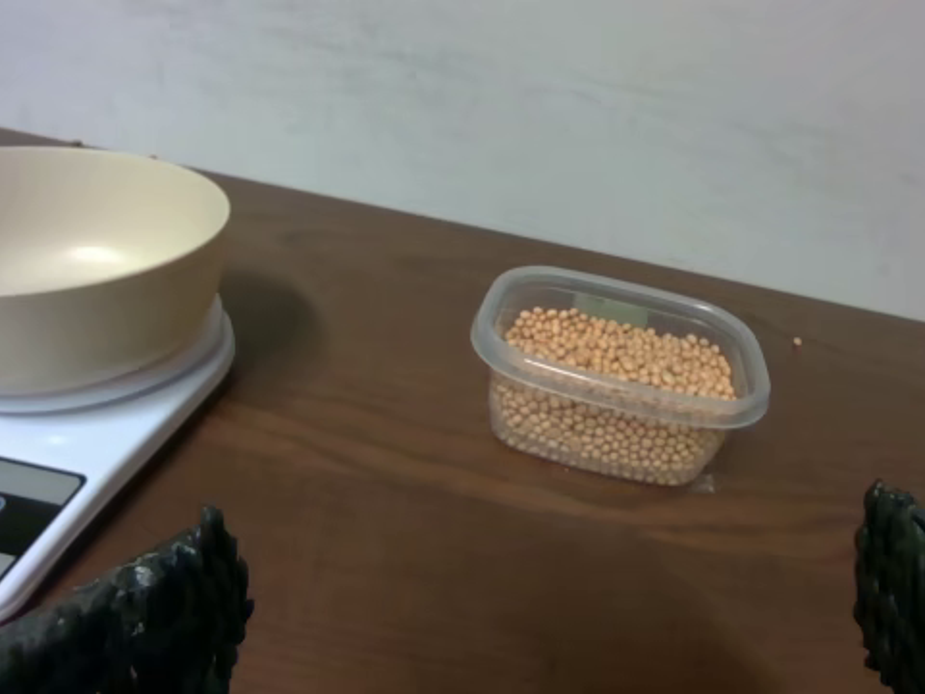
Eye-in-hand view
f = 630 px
**Give the along-axis distance from the fingertip plane to the tub at pixel (500, 367).**
about 20.3 cm

**If I wanted my jaws lined up with the tub at pixel (500, 367), how far would I slide sideways?**
1.8 cm to the left

